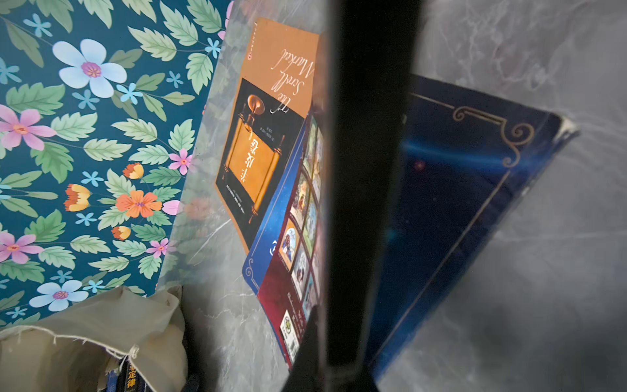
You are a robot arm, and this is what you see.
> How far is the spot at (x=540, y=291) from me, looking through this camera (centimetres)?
8.8 centimetres.
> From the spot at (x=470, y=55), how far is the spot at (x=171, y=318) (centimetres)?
44.4 centimetres.
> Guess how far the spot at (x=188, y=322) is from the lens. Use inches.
15.0 inches.
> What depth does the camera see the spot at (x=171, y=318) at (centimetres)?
32.6 centimetres.
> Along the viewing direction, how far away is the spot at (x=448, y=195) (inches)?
4.4 inches.
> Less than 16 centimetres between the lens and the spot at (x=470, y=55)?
Yes.
